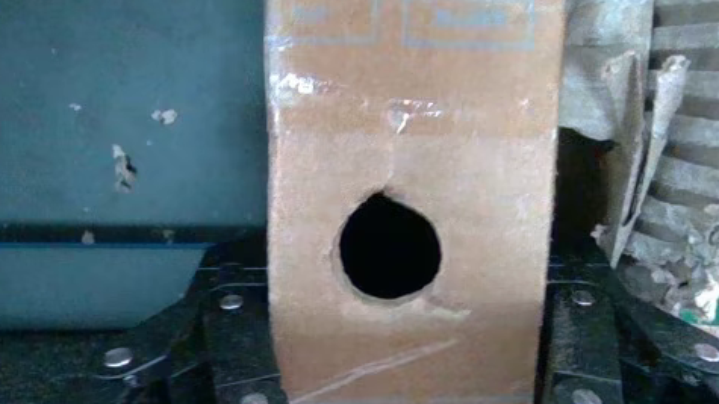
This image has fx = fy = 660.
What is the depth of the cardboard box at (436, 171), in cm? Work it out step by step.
Real size: about 4.7 cm
Endpoints: (270, 171), (554, 171)
Size in the image = 554 - 270 = 284 px
Depth = focal length * real size / size in the image = 660 * 4.7 / 284 = 10.9 cm
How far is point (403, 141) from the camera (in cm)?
10.8
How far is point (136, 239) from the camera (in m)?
0.30
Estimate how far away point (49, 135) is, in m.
0.29
